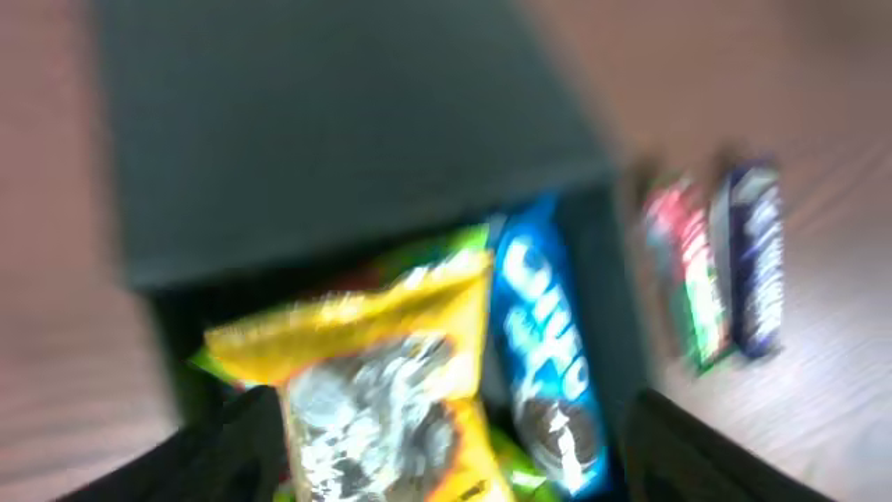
To bring the tool in line with the yellow packet, nudge it left.
Along the gripper's pointing direction, the Oreo pack lies ahead of the fingertips by one hundred twenty-three millimetres.
Counting only the direction the gripper points, the yellow packet is ahead of the jaw tips by seventy-two millimetres.
The side of the gripper that the Oreo pack is on is the right.
